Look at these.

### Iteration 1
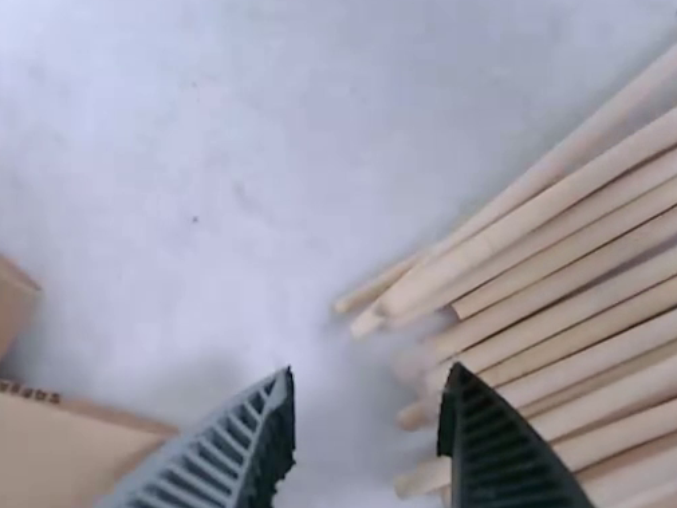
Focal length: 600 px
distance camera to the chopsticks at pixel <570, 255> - 15.9 cm

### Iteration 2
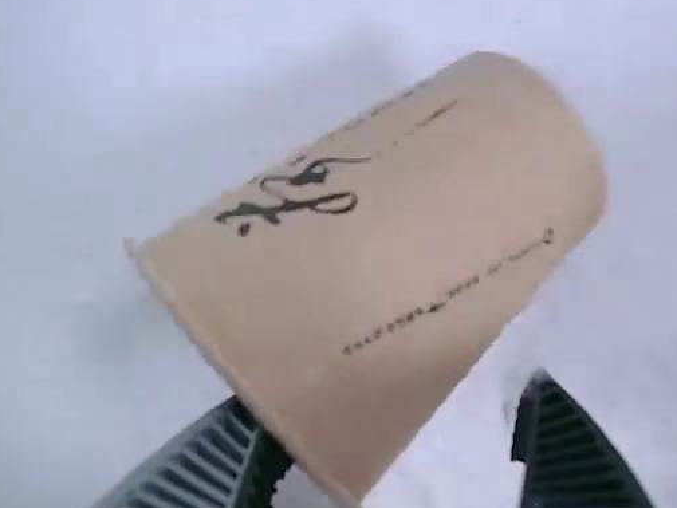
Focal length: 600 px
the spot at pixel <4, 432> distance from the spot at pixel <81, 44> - 11.7 cm

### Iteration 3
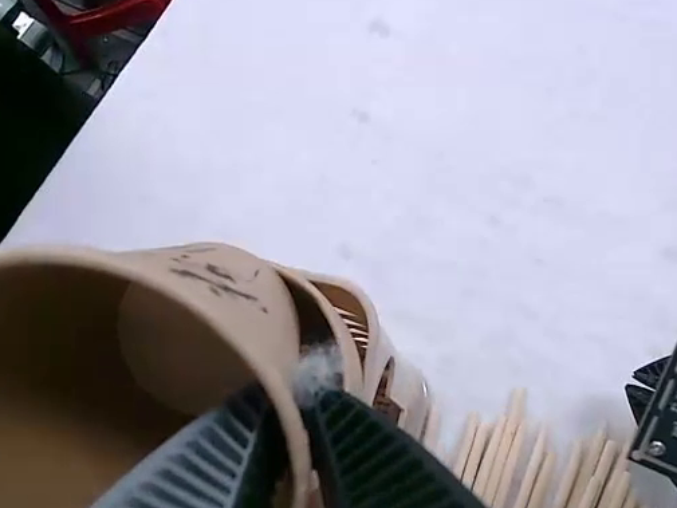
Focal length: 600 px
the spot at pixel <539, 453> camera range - 30.1 cm
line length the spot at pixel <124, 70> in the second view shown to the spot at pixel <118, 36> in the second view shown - 0.9 cm
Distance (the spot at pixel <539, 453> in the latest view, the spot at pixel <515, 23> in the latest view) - 25.2 cm

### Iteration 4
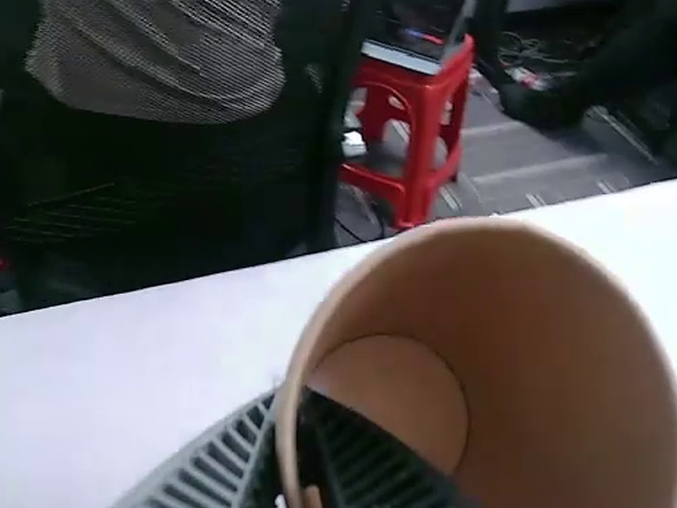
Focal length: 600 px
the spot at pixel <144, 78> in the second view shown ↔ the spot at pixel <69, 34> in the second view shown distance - 2.3 cm
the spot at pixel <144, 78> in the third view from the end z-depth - 16.8 cm
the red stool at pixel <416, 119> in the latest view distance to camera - 144.3 cm
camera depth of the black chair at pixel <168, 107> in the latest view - 65.7 cm
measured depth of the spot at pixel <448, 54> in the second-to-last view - 38.3 cm
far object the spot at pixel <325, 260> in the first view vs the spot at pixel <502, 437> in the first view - the spot at pixel <325, 260> in the first view
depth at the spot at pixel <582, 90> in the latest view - 188.1 cm
